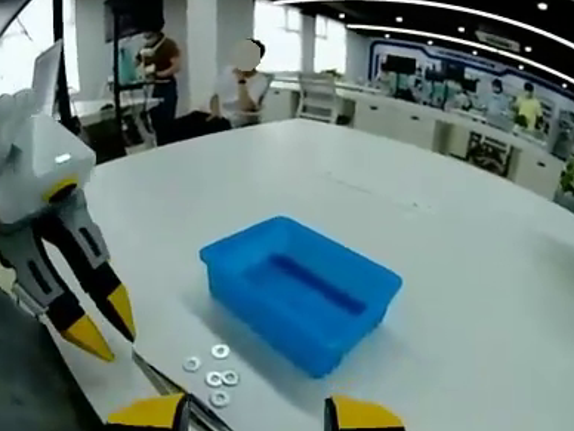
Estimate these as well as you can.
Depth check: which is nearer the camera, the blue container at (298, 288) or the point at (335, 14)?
the blue container at (298, 288)
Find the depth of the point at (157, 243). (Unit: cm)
39.5 centimetres
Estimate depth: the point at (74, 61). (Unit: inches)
123.7 inches
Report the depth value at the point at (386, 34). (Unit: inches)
220.1 inches
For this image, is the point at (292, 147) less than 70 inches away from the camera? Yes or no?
yes
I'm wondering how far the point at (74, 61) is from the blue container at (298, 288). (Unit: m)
4.559 metres
